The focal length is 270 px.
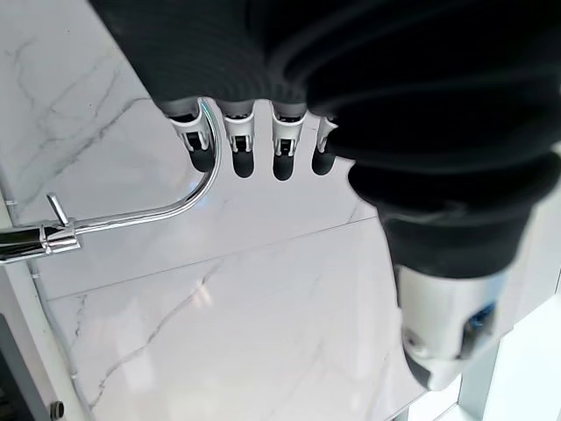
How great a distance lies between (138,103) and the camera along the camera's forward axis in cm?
46.3

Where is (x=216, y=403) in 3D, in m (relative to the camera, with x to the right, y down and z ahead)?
(-0.170, 0.442, 0.672)

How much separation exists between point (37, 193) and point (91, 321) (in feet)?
0.785

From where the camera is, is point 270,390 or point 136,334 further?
point 270,390

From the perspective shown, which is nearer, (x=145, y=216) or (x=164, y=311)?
(x=145, y=216)

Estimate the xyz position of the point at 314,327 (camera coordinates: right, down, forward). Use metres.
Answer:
(0.082, 0.294, 0.782)

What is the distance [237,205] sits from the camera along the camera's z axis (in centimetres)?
58.9

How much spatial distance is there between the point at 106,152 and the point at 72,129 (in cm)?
5.4

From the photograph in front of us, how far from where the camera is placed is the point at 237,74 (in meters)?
0.069

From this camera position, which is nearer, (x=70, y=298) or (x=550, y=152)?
(x=550, y=152)

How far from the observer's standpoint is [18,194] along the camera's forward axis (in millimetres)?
408

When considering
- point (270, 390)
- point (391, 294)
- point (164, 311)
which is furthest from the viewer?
point (391, 294)

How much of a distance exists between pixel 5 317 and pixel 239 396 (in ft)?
1.797

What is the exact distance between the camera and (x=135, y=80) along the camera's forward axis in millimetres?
456

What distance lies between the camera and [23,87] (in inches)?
15.25

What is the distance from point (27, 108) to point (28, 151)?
62 mm

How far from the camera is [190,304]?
1.913ft

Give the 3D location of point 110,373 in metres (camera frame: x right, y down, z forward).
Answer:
(-0.343, 0.290, 0.532)

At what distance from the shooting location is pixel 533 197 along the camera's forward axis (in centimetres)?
5.4

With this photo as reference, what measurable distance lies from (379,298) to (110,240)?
777 millimetres

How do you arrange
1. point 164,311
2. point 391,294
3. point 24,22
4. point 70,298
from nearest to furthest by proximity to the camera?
point 24,22 < point 70,298 < point 164,311 < point 391,294

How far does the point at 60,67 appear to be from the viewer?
40.5cm

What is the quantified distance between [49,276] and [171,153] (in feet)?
0.949
